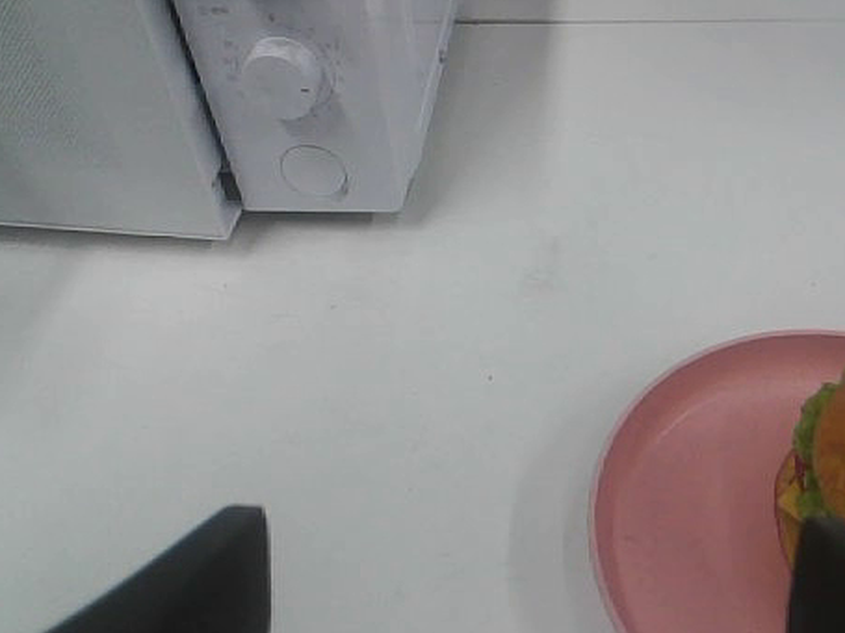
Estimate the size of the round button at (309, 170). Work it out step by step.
Actual span ≈ 3.3 cm
Edges: (283, 170), (344, 170)
Span in pixels = 344 - 283 = 61 px
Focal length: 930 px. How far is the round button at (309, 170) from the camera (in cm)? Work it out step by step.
Depth = focal length × actual span / span in pixels = 930 × 3.3 / 61 = 50.3 cm
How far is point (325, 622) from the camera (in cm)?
38.0
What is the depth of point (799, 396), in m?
0.439
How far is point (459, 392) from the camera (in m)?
0.458
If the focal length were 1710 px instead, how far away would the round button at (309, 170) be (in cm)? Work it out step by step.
Depth = focal length × actual span / span in pixels = 1710 × 3.3 / 61 = 92.5 cm
